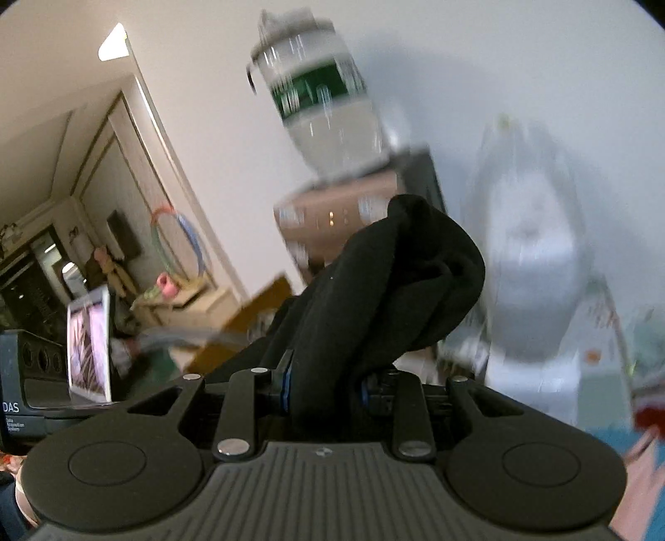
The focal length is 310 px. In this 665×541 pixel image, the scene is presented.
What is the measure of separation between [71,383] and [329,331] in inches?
17.24

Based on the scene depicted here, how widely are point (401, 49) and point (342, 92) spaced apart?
0.18 metres

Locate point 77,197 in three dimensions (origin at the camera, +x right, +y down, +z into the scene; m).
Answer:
(-4.050, -1.421, 3.758)

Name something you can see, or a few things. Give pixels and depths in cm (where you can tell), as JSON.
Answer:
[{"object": "lit screen", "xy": [89, 341], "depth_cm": 29.9}, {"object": "doorway", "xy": [137, 200], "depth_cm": 276.8}, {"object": "pale plastic bag", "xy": [536, 258], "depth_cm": 25.9}, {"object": "black garment", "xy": [399, 283]}]

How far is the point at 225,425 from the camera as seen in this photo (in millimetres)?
63

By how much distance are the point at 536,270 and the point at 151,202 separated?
3185 mm

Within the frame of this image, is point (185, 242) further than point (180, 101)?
Yes

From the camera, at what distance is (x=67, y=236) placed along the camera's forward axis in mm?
3746

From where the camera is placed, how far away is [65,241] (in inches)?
146.67

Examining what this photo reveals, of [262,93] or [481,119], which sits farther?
[262,93]

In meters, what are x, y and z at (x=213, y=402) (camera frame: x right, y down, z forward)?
(-0.031, 0.033, 0.078)

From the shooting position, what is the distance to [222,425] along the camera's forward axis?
63 mm

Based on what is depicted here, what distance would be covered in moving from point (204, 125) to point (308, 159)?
0.52m

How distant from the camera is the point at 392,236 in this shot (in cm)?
8.9

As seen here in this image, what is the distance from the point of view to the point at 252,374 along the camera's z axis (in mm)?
88

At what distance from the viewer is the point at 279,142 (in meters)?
0.74

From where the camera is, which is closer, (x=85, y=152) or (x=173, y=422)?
(x=173, y=422)

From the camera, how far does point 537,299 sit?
0.28 m
